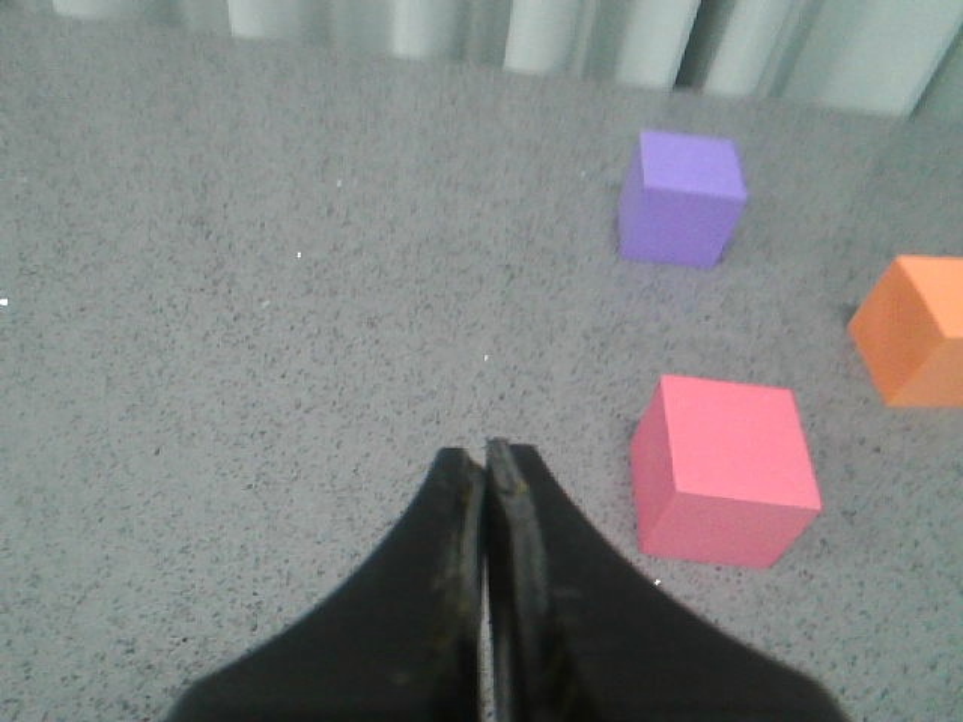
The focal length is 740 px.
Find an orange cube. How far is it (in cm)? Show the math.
Position in the image: (908, 324)
Opposite edges: (905, 256), (905, 405)
Size in pixels = 405 - 256 = 149 px
Actual size ≈ 8.2 cm
Distance = focal length · actual size / size in pixels = 740 · 8.2 / 149 = 40.7 cm
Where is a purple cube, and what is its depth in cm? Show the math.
Position in the image: (683, 191)
Opposite edges: (676, 264), (689, 135)
Size in pixels = √((689 - 676)² + (264 - 135)²) = 130 px
Actual size ≈ 8.1 cm
Distance = focal length · actual size / size in pixels = 740 · 8.1 / 130 = 46.1 cm
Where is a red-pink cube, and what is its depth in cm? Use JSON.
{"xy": [724, 480], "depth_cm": 30.2}
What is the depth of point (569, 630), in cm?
6.7
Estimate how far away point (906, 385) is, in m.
0.404
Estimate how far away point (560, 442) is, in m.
0.378
